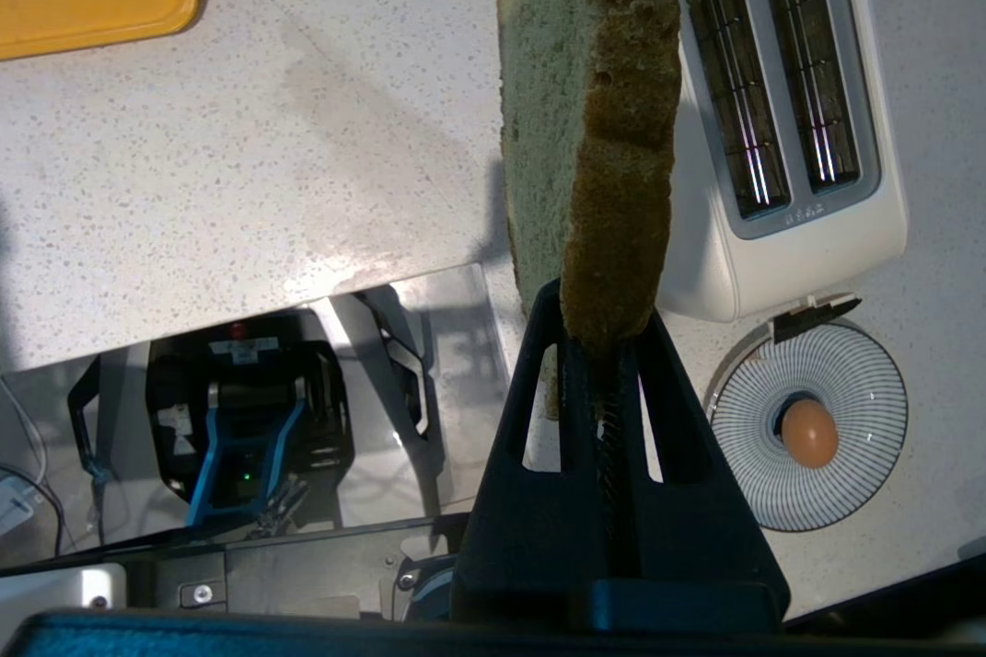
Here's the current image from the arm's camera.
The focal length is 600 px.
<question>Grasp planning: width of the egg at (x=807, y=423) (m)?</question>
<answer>0.045</answer>
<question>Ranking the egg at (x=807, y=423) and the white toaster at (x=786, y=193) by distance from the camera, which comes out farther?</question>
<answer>egg</answer>
